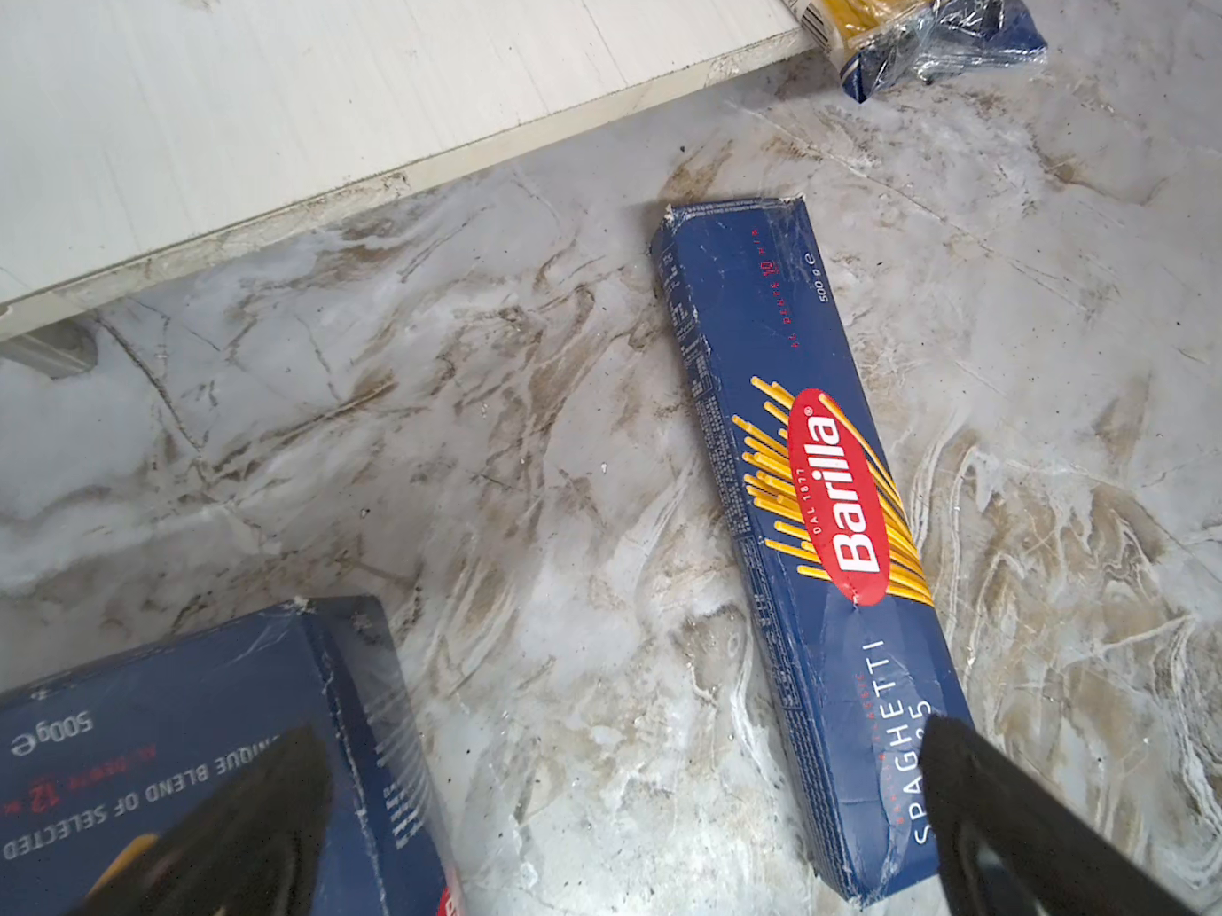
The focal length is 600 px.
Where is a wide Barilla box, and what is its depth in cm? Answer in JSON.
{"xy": [842, 603], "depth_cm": 23.0}
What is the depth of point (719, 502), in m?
0.272
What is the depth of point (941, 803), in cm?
8.8
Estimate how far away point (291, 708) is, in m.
0.165
